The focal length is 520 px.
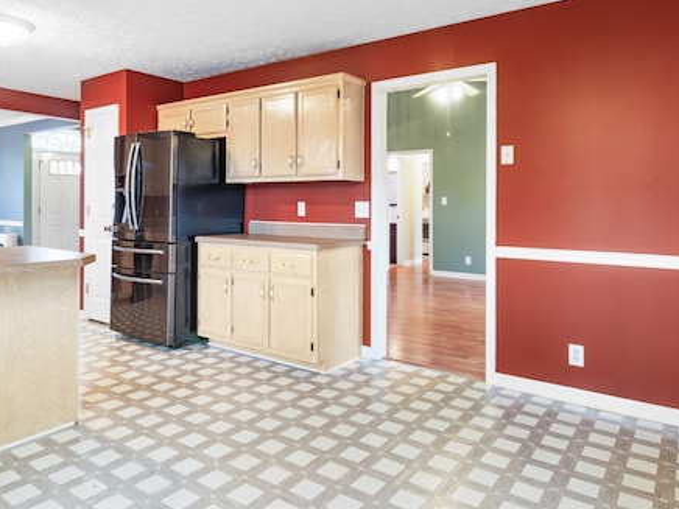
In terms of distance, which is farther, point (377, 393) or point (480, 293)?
point (480, 293)

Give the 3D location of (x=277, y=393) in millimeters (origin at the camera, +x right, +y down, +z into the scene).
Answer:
(-385, 849, 3205)

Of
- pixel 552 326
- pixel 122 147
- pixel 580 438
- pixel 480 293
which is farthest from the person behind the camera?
pixel 480 293

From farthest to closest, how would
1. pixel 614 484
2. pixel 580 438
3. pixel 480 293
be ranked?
pixel 480 293 → pixel 580 438 → pixel 614 484

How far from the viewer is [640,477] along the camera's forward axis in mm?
2306

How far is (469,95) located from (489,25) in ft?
14.4

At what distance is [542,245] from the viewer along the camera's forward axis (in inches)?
127

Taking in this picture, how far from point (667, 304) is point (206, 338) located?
317 cm

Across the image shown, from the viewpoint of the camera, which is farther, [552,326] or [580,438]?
[552,326]

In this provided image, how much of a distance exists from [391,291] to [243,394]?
3861mm

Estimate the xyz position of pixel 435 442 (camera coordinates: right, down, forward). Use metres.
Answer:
(0.46, 0.91, 2.58)

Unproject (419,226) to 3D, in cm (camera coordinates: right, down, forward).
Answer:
(152, -55, 1003)

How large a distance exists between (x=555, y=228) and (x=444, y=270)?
4929 millimetres

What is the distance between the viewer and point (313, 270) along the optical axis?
3479 mm

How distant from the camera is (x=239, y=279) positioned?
3.87m

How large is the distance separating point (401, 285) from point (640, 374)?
4354mm

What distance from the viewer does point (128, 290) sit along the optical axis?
419cm

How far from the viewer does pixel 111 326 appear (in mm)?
4355

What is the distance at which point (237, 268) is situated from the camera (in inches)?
152

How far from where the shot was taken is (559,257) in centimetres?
318

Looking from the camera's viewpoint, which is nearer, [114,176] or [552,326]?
[552,326]

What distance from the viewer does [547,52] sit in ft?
10.3

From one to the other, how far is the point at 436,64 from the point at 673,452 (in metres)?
2.61
